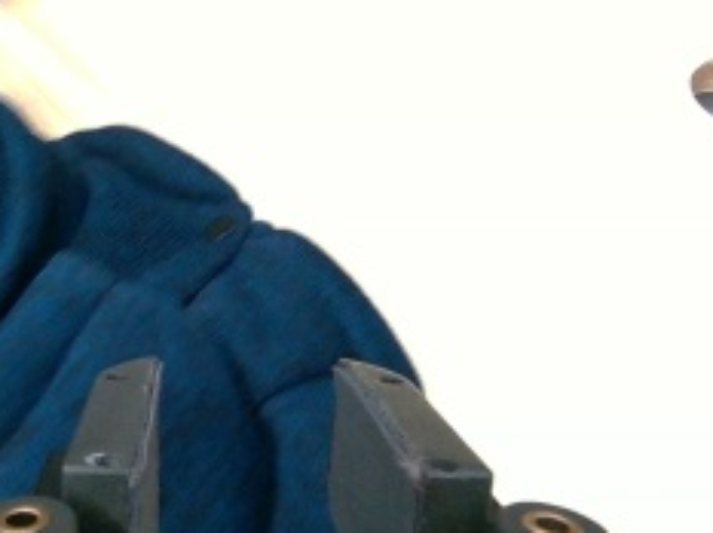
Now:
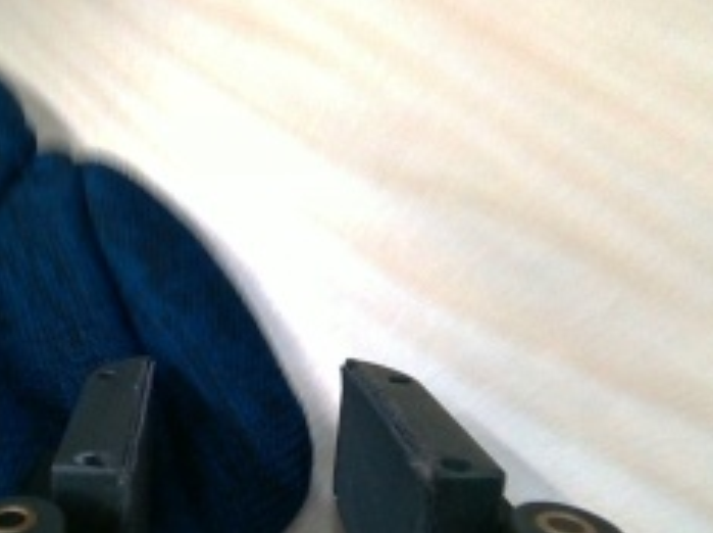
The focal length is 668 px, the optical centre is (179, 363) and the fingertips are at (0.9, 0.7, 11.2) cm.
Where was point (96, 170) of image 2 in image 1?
[281, 230]
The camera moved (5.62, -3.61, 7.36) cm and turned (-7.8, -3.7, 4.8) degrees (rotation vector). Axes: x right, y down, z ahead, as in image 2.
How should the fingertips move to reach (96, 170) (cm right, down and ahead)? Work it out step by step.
Same point in image 1: (281, 230)
Lens distortion: small
Without the rotation = (281, 230) rotated by (7.8, 3.7, -4.8) degrees = (314, 120)
Disparity in x = 314 - 96 = 218 px
Pixels from centre = 314 - 179 = 135 px
Depth = (focal length * move right - pixels from centre * move ahead) / disparity = (668 * 5.62 - 135 * 7.36) / 218 = (3754.16 - 993.6) / 218 = 2760.56 / 218 = 12.7 cm
Right of the camera = (x - centre x) * depth / focal length = (96 - 179) * 12.7 / 668 = -1.6 cm
Down from the camera = (y - centre y) * depth / focal length = (170 - 363) * 12.7 / 668 = -3.7 cm
Offset = (right, down, depth) - fingertips = (-1.6, -3.7, 12.7) - (0.9, 0.7, 11.2) = (-2.5, -4.4, 1.5) cm
Would closing now pinch that exact spot? no
